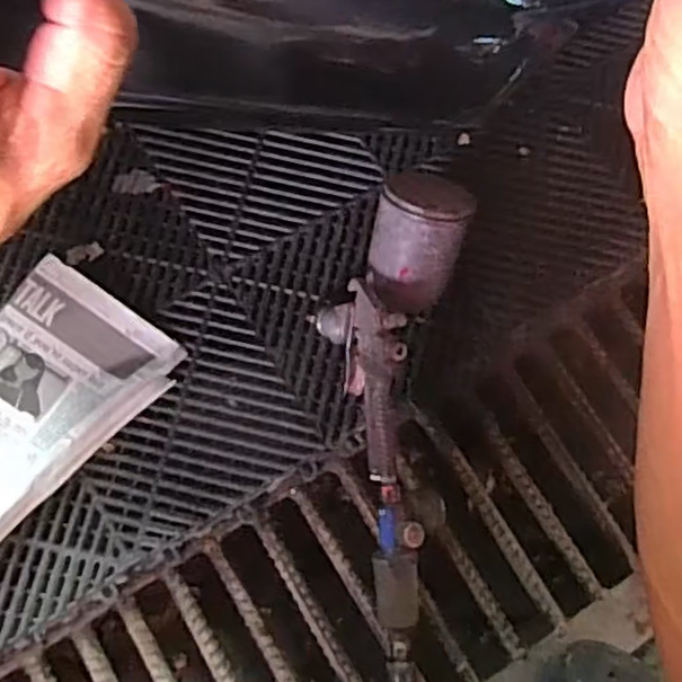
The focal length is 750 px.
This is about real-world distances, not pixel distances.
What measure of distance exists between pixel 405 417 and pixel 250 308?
182 mm

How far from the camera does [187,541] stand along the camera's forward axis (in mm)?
675

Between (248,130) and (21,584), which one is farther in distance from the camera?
(248,130)

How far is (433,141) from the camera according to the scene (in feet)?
2.564

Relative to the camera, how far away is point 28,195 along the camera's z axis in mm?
218

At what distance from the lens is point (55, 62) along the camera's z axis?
202mm

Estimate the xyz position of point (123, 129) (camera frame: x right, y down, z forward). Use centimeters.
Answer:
(-22.5, -21.9, 77.6)

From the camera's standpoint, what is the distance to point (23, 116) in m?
0.203

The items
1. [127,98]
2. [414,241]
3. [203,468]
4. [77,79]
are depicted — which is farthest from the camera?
[127,98]

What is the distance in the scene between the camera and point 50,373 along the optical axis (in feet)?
2.304

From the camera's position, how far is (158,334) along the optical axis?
712 millimetres

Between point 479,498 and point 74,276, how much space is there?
43.6 centimetres

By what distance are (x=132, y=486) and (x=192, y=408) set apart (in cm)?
8.7

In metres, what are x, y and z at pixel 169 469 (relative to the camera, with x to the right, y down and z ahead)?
(-0.156, 0.117, 0.687)

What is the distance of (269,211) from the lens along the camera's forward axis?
2.509 ft

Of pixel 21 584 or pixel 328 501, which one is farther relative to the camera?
pixel 328 501

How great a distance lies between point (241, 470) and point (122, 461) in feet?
0.356

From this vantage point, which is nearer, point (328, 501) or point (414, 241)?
point (414, 241)

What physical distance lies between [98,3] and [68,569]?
57.2 centimetres

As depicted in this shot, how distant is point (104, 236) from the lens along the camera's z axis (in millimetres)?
750

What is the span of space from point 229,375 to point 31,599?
258 millimetres

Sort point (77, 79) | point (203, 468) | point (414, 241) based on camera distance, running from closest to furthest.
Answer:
point (77, 79) < point (414, 241) < point (203, 468)

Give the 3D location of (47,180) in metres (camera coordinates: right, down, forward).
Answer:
(-0.085, -0.046, 0.218)
